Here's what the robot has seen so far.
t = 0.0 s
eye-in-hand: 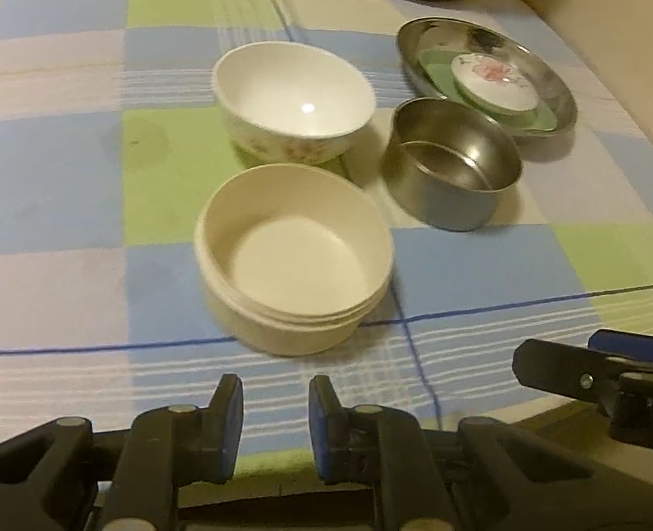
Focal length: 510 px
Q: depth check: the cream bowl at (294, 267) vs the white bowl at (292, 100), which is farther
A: Looks like the white bowl.
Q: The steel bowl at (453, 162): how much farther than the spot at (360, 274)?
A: by 101 millimeters
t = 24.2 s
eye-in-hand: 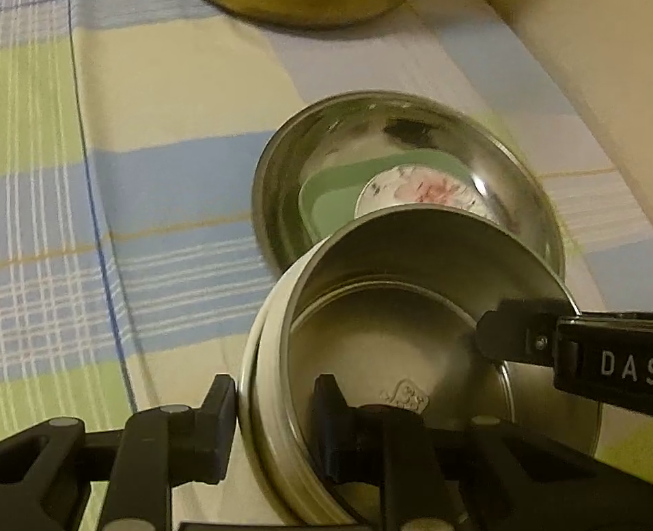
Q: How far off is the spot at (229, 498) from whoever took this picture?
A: Close to 246 millimeters.
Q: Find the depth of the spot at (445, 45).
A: The depth is 475 millimeters.
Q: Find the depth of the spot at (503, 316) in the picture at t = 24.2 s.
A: Depth: 176 millimeters.
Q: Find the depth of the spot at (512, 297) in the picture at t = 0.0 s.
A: Looks like 373 millimeters.
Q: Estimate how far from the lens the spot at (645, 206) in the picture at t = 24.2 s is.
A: Estimated at 439 millimeters.
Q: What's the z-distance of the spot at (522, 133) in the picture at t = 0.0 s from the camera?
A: 452 millimeters.
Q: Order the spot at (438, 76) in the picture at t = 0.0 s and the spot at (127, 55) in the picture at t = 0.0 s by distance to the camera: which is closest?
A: It's the spot at (127, 55) in the picture at t = 0.0 s.
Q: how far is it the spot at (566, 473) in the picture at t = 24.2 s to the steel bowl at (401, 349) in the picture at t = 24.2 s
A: About 123 millimeters, straight-line.
